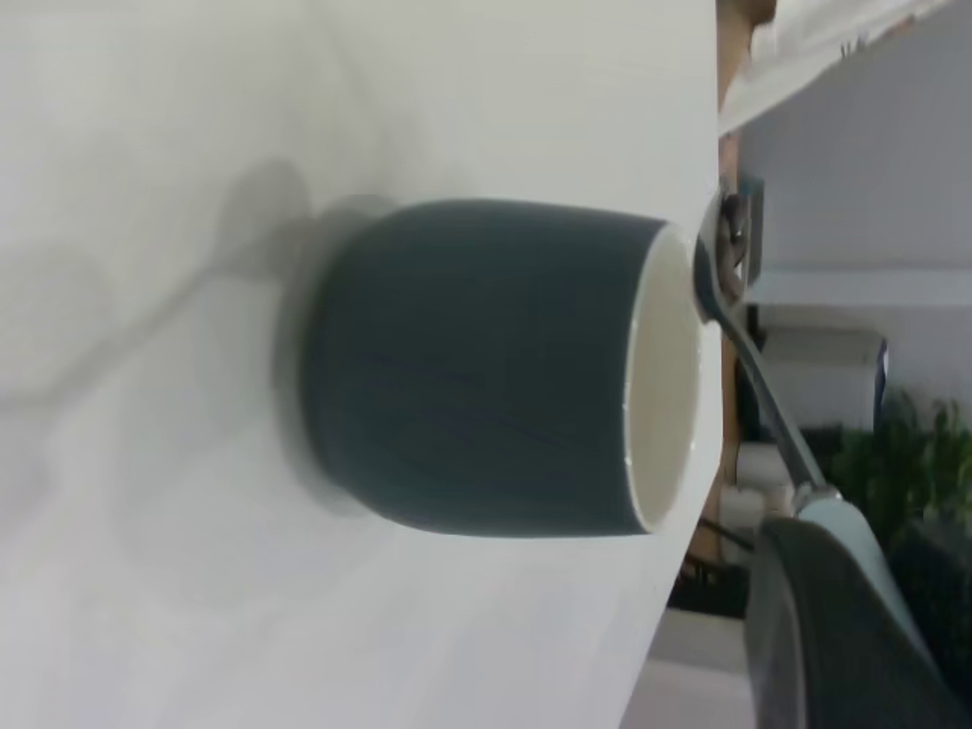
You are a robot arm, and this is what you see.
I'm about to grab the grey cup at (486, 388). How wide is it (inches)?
I'd estimate 4.4 inches.
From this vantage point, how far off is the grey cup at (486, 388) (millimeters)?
Around 223 millimeters.
